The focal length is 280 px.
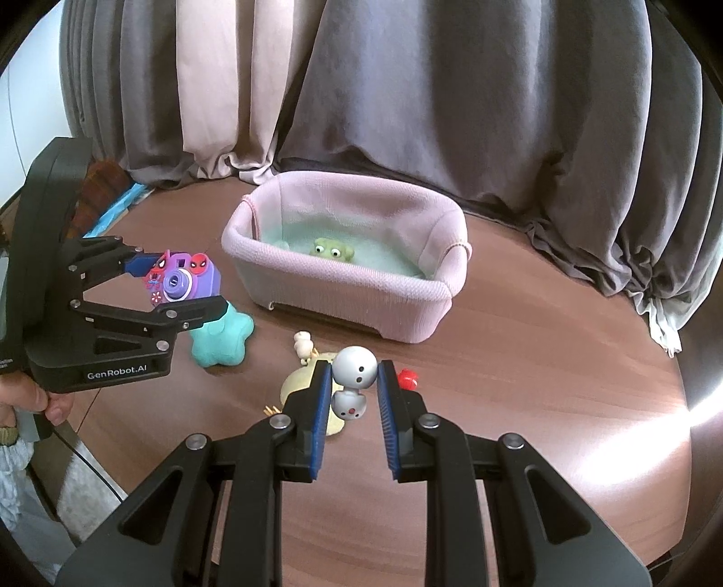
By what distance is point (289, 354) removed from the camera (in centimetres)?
27.9

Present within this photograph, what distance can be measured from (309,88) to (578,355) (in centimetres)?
56.3

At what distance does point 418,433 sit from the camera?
0.235 feet

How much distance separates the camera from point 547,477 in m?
0.045

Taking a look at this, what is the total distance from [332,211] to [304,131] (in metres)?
0.219

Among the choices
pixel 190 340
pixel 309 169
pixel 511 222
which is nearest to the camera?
pixel 190 340

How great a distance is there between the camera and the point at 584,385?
0.251 meters

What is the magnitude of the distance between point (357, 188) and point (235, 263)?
15.8 cm

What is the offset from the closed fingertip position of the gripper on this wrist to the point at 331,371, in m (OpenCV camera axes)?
(-0.011, -0.003, -0.013)

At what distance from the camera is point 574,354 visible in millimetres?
281

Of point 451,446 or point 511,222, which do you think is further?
point 511,222

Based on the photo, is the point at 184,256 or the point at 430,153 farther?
the point at 430,153

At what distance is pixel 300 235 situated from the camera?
34.9 centimetres

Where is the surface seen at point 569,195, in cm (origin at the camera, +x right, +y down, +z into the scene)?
(35.7, -16.5, 33.9)

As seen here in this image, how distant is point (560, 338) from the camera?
0.982 ft

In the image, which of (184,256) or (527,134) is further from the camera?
(527,134)

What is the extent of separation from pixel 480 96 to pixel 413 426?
0.454 metres

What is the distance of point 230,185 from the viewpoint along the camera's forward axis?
1.756 ft

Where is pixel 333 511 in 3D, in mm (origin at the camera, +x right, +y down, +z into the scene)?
(-17, 180, 178)

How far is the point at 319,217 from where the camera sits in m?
0.331

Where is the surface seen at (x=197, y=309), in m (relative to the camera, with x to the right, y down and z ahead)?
(-0.096, 0.009, 0.152)

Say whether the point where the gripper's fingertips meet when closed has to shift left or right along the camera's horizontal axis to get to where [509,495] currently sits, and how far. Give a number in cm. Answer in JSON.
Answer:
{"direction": "right", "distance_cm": 3.6}

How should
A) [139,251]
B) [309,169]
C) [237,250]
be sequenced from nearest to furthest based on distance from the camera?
[139,251] → [237,250] → [309,169]

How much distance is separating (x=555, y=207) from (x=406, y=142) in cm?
29.5

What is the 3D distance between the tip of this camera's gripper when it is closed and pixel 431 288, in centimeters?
10.8

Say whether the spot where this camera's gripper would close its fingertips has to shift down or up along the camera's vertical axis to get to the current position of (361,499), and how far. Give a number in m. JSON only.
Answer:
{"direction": "down", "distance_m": 0.135}

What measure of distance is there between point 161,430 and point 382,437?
0.222 metres
